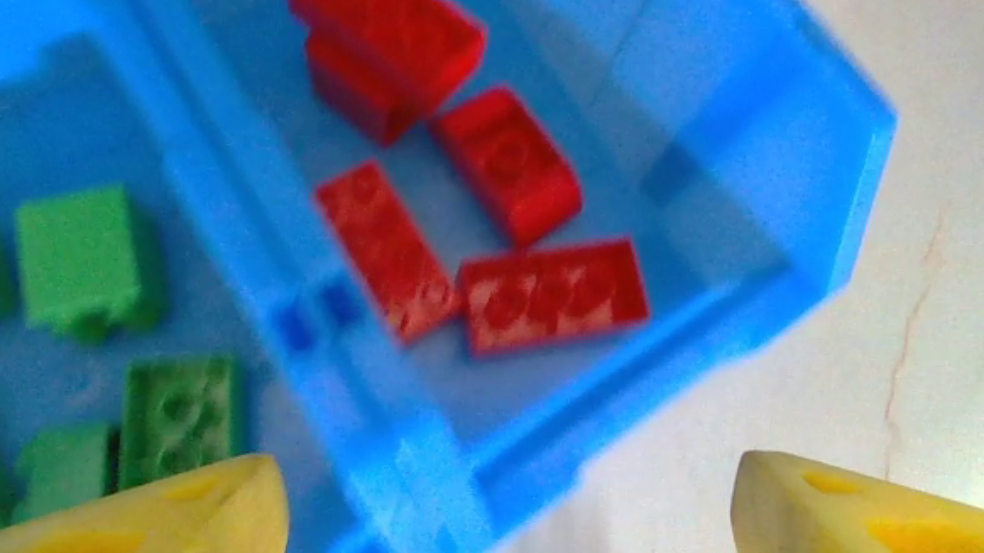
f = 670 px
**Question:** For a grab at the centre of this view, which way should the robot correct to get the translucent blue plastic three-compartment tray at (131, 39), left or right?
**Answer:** left

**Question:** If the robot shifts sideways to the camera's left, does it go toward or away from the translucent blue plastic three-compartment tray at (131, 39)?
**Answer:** toward

